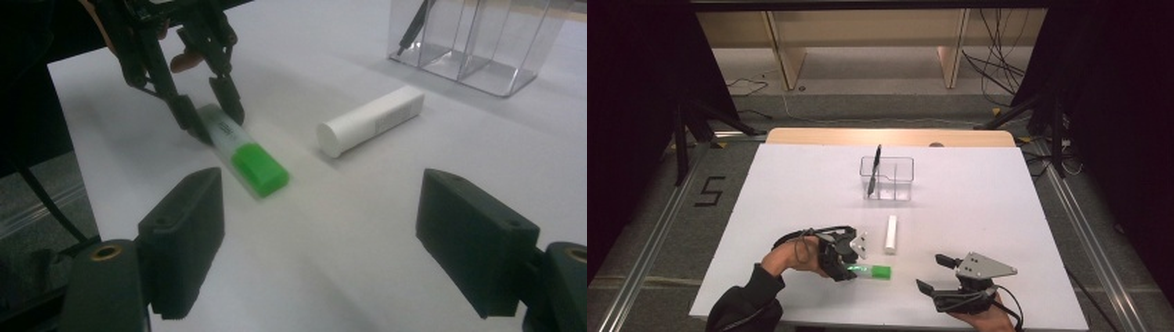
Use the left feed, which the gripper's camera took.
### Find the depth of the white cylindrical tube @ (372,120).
The camera is 21.6 cm from the white cylindrical tube @ (372,120).

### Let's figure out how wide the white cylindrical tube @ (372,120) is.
Looks like 2.6 cm.

